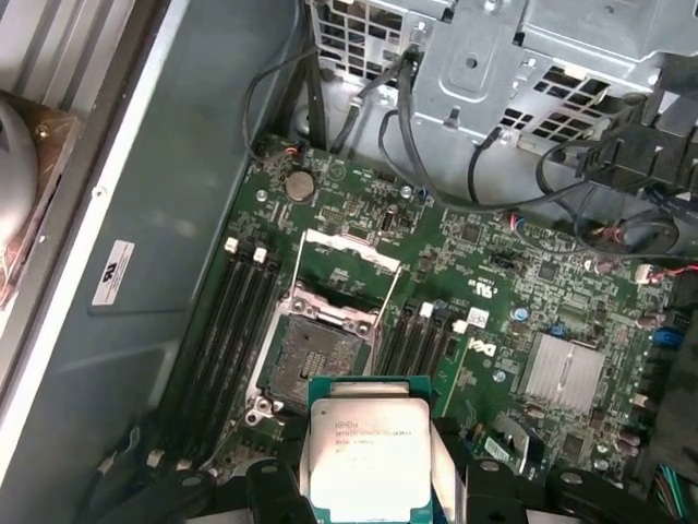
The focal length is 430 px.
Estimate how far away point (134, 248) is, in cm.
20.2
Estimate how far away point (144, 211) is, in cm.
19.9
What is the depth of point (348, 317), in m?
0.29
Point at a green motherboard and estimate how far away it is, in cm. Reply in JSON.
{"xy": [495, 297], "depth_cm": 29.6}
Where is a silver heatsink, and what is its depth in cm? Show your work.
Location: (563, 370)
Edge pixels: (528, 363), (597, 385)
Span in the image = √((597 − 528)² + (385 − 363)²) = 72 px
Actual span ≈ 4.6 cm
Depth = focal length × actual span ÷ span in the image = 430 × 4.6 ÷ 72 = 27.5 cm
